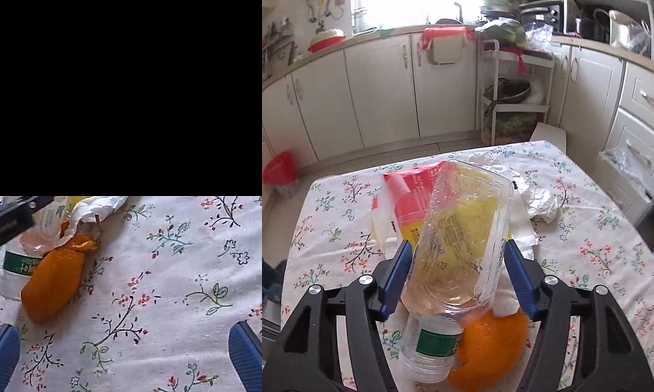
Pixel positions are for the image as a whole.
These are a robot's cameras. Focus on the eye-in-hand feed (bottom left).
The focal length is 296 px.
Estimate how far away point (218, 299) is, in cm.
18.3
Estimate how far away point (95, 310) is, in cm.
24.3
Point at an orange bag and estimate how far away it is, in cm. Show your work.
Position in the image: (57, 278)
Opposite edges: (40, 262), (78, 289)
Apparent size = √((78 - 40)² + (289 - 262)²) = 47 px
Real size ≈ 4.4 cm
Distance from the camera = focal length × real size / apparent size = 296 × 4.4 / 47 = 27.7 cm
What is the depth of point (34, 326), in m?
0.28
